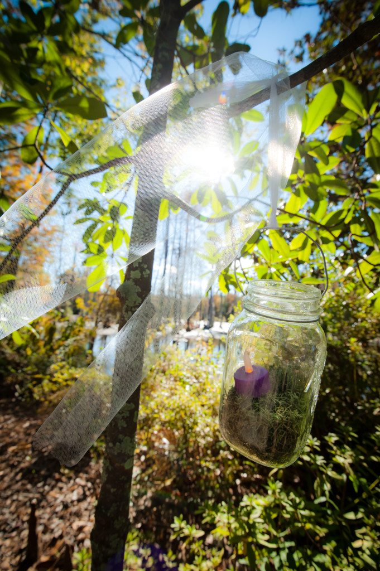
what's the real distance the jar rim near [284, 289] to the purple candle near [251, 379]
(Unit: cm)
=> 9.1 centimetres
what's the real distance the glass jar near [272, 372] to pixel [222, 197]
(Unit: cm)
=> 18.8 centimetres
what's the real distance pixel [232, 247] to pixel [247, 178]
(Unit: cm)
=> 8.0 centimetres
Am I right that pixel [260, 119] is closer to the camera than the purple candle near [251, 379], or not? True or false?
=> false
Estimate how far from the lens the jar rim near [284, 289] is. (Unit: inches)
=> 10.9 inches
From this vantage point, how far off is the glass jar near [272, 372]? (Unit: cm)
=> 26.8 centimetres
